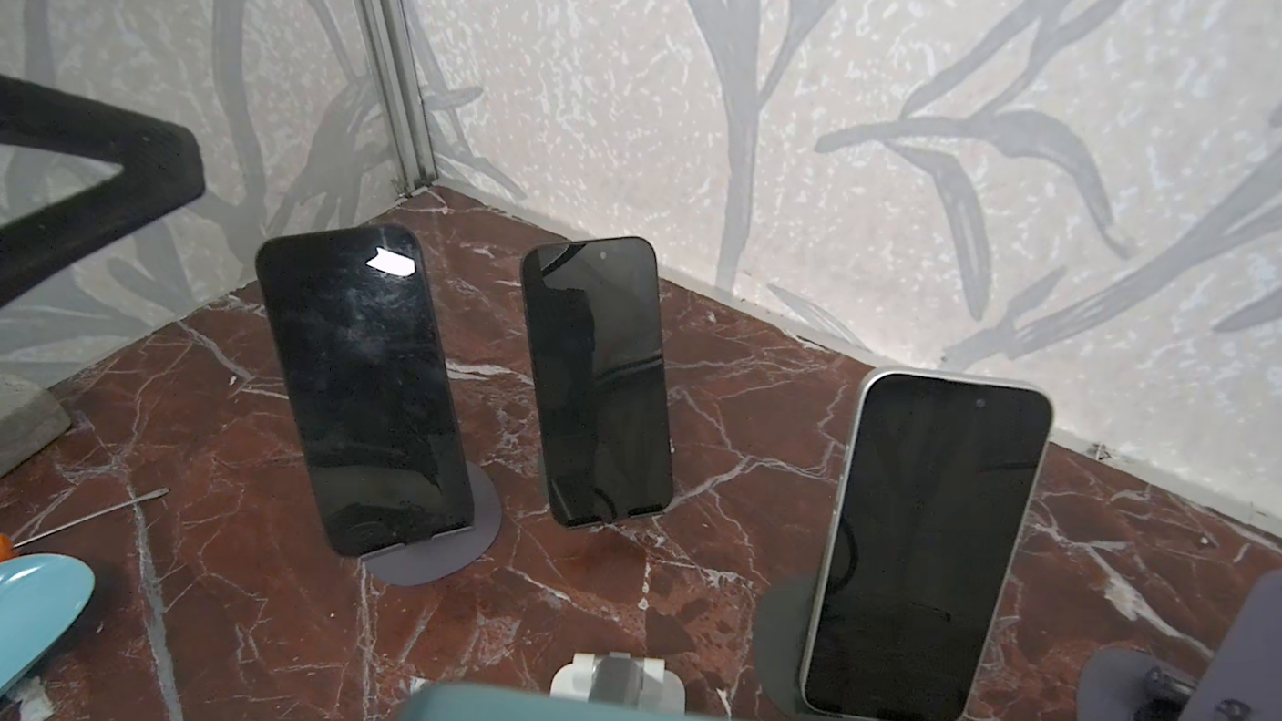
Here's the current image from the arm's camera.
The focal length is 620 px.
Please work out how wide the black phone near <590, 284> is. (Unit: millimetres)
71 mm
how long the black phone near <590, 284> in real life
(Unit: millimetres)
146 mm
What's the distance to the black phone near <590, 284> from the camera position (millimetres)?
322 mm
